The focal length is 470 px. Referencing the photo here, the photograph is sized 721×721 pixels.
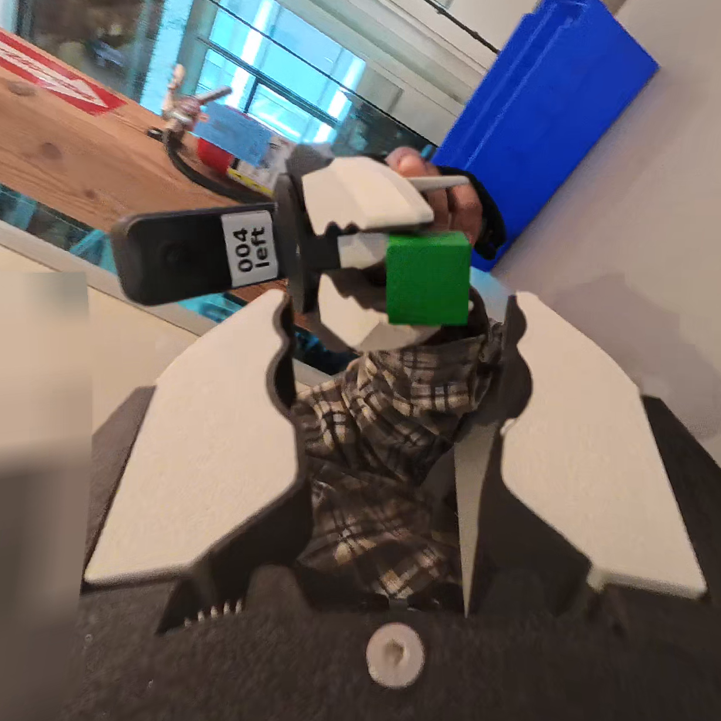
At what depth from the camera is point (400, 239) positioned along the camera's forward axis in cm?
14.5

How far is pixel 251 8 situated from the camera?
13.953 feet

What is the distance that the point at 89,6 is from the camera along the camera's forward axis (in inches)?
104.17

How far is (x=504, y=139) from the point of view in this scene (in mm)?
446

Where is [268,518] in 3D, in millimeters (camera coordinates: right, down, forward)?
(-12, 22, 71)

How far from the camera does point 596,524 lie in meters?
0.066

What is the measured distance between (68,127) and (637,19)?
79.7 centimetres

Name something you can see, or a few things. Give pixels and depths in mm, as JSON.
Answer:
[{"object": "plaid sleeve", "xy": [385, 454], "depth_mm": 462}, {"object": "blue box", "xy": [538, 131], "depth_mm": 439}]

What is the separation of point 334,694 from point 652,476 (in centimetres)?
5.5

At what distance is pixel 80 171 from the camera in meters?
0.786

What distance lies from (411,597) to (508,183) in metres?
0.400

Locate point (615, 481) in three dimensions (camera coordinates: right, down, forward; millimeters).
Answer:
(40, 19, 71)

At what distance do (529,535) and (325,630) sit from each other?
3.1 cm

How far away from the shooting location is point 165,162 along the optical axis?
78.6 centimetres

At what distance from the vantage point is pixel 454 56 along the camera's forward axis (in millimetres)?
4178
